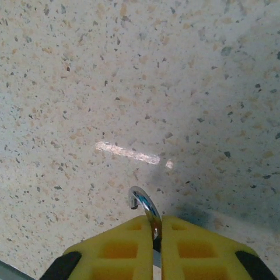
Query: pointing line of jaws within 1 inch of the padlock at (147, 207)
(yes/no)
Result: Yes
